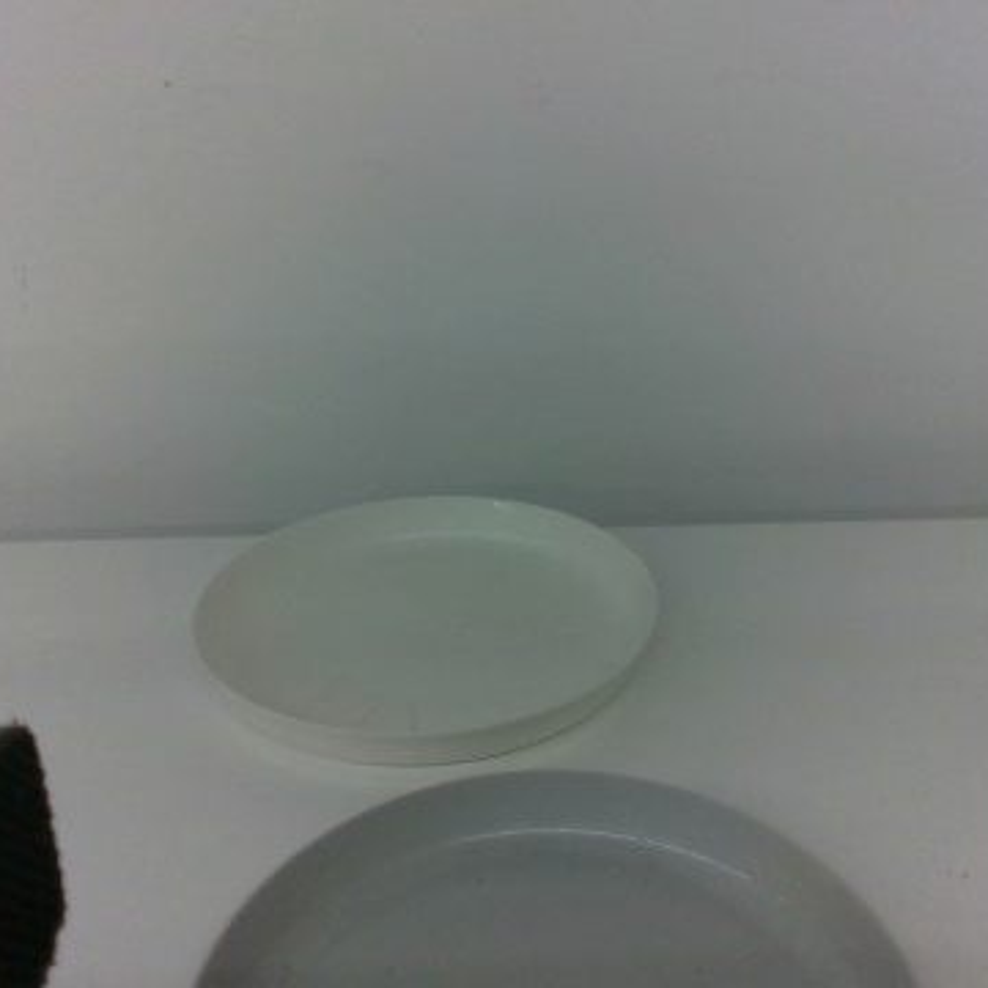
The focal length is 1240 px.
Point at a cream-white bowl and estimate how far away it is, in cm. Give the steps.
Pixel: (429, 660)
Edge pixels: (193, 631), (654, 631)
Size in the image = 654 − 193 = 461 px
Real size ≈ 18.5 cm
Distance from the camera = focal length × real size / size in the image = 1240 × 18.5 / 461 = 49.8 cm
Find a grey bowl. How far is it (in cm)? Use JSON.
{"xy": [550, 885], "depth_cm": 36.9}
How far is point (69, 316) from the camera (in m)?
0.618
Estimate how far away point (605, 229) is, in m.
0.606
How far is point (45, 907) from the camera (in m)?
0.117
